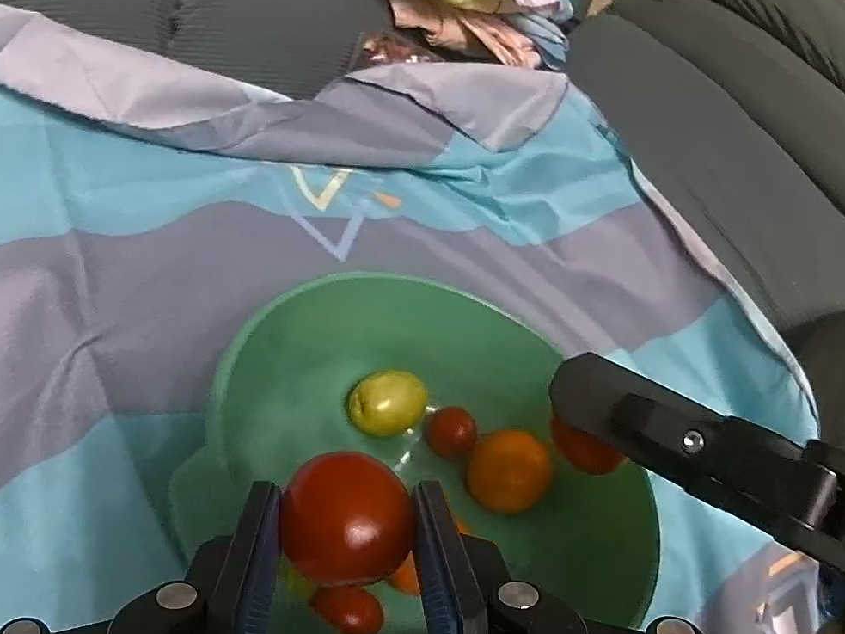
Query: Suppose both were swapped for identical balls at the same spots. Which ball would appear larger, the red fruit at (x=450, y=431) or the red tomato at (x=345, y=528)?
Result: The red tomato.
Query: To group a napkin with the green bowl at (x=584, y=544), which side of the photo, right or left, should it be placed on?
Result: Right.
